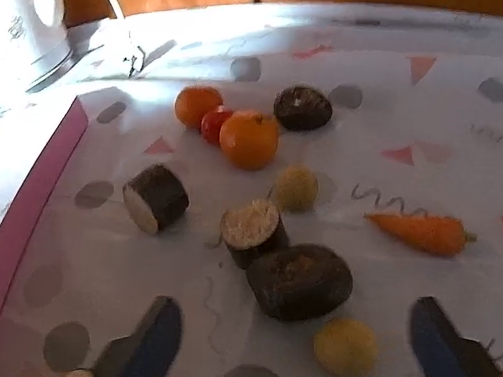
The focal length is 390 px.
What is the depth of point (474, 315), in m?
0.171
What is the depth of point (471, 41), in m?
0.380
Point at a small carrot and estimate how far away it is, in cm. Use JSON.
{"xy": [434, 235], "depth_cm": 19.5}
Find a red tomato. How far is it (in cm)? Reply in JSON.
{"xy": [213, 118], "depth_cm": 27.4}
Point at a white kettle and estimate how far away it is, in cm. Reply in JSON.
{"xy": [17, 41], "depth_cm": 37.6}
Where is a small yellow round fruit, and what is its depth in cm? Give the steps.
Location: (346, 351)
Edge pixels: (313, 348), (378, 348)
Span in the image = 378 − 313 = 65 px
True span ≈ 2.7 cm
Depth = focal length × true span ÷ span in the image = 390 × 2.7 ÷ 65 = 16.2 cm
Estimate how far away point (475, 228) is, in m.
0.211
